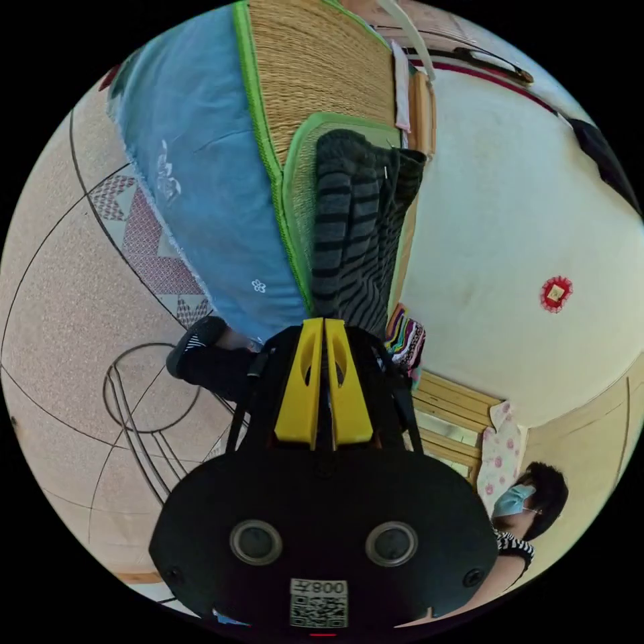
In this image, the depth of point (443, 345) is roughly 148.4 cm.
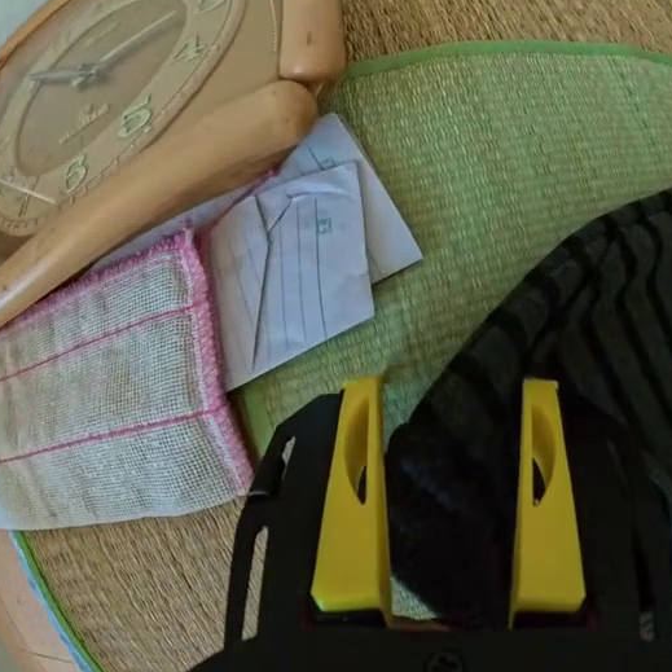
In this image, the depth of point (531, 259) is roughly 17.2 cm.
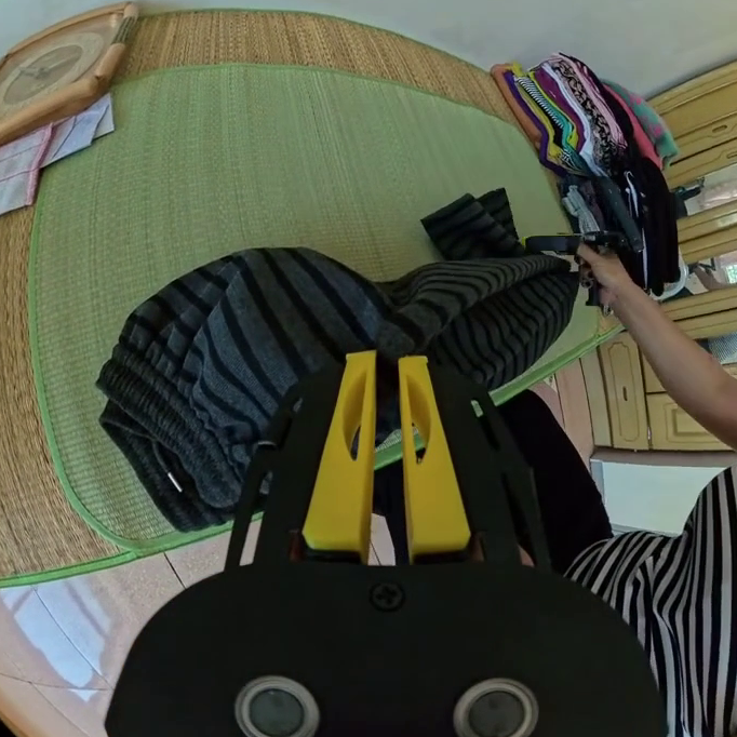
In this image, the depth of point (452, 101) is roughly 54.3 cm.
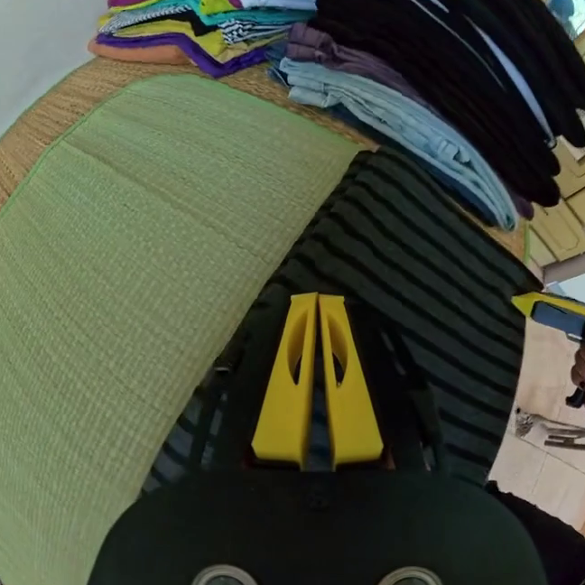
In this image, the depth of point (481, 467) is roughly 17.4 cm.
